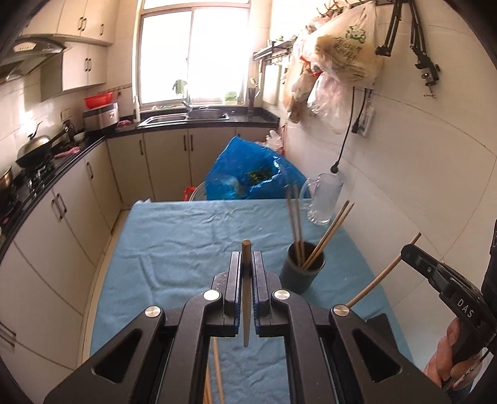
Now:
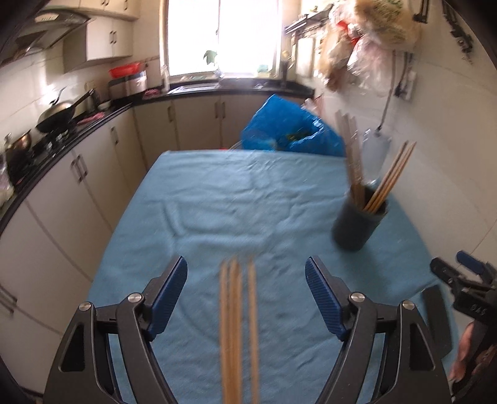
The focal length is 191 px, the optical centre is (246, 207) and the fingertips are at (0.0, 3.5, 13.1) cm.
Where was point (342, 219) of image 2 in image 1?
[285, 272]
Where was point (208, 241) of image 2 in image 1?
[179, 292]
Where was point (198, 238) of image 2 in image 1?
[171, 291]
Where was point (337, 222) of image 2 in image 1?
[282, 271]
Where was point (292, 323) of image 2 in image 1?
[245, 353]
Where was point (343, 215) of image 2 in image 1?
[285, 269]
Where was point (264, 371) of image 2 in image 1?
[227, 387]
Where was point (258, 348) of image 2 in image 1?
[220, 371]
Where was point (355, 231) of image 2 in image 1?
[295, 282]
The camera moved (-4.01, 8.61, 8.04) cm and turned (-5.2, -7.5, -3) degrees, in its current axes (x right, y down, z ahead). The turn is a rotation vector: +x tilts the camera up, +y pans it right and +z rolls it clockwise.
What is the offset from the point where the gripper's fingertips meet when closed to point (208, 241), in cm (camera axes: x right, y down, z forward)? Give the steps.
Match in image 1: (179, 292)
Lens distortion: too large to triangulate
Estimated depth ≈ 32.0 cm
Right of the camera ≈ -6.6 cm
Down from the camera ≈ 5.7 cm
From the fingertips = (right, down, depth) - fingertips = (-6.6, 5.7, 32.0) - (0.0, 3.5, 13.1) = (-6.6, 2.2, 18.9) cm
Between the fingers? no
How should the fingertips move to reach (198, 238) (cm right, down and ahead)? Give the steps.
Match in image 1: (171, 291)
Lens distortion: too large to triangulate
Estimated depth ≈ 32.3 cm
Right of the camera ≈ -8.4 cm
Down from the camera ≈ 5.4 cm
From the fingertips = (right, down, depth) - fingertips = (-8.4, 5.4, 32.3) - (0.0, 3.5, 13.1) = (-8.4, 1.9, 19.2) cm
Between the fingers? no
